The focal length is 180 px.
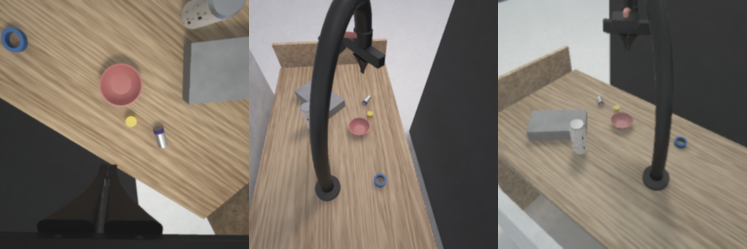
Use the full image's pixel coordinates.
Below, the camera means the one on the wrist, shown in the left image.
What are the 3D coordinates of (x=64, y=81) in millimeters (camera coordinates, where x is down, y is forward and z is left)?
(-103, 426, 141)

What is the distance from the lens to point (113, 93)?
0.43 metres

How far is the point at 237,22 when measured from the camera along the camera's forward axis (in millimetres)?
389

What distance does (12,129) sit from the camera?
0.83 metres

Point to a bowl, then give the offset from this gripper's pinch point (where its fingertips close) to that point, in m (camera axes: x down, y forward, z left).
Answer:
(121,85), offset (-0.125, 0.289, -0.004)

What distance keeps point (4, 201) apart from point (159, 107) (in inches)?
21.78

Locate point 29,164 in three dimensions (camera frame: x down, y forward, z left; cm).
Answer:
(16.6, 73.6, 39.0)

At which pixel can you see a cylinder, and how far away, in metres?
[130,120], 0.442 metres

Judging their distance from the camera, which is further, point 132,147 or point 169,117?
point 132,147

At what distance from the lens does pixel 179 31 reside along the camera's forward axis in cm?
39.2

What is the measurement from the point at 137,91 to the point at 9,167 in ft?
1.89

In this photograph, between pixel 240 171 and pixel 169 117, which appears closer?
pixel 169 117

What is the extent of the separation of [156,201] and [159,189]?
1.20m

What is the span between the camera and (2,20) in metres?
0.38

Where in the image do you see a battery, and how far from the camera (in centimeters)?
(160, 137), 45.6 centimeters

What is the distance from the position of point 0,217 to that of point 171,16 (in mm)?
689

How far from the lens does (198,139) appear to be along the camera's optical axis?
0.49 meters

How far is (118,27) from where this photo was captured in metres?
0.39

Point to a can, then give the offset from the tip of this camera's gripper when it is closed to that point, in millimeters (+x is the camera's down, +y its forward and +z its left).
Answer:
(209,12), offset (-197, 132, -135)

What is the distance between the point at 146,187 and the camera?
1570mm

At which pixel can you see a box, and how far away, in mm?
(233, 69), 377 mm
